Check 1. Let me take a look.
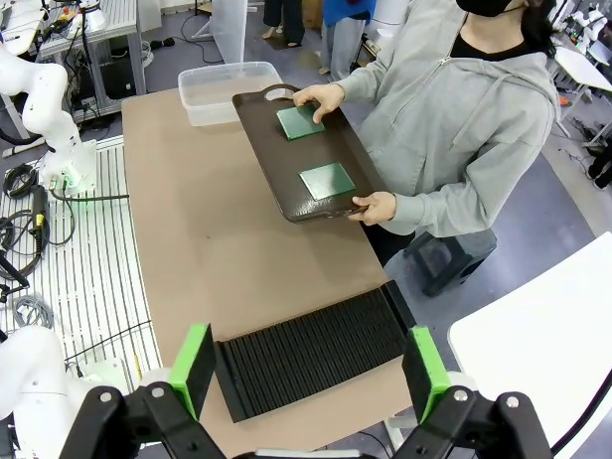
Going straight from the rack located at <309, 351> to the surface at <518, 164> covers 0.602 meters.
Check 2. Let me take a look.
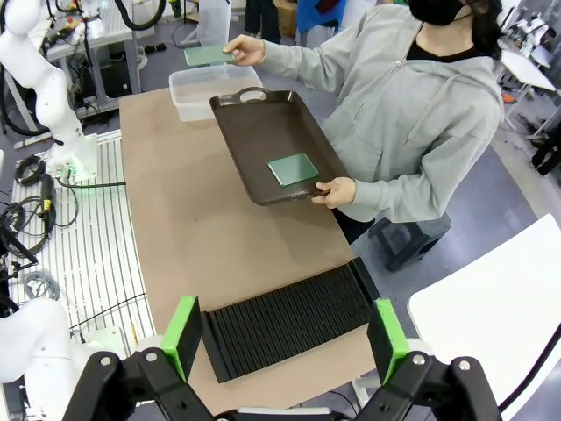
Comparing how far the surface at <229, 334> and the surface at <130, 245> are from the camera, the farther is the surface at <130, 245>.
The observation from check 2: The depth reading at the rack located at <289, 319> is 0.772 meters.
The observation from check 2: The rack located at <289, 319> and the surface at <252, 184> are 0.351 meters apart.
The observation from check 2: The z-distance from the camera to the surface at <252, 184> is 0.739 meters.
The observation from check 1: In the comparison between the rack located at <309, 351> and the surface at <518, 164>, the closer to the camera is the surface at <518, 164>.
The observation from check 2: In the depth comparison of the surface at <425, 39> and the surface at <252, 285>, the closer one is the surface at <425, 39>.
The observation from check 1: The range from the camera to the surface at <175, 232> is 0.876 meters.
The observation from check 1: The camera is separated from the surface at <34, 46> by 1.543 meters.
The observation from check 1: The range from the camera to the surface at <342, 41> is 2.301 meters.
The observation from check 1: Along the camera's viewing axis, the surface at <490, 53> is 0.584 meters out.
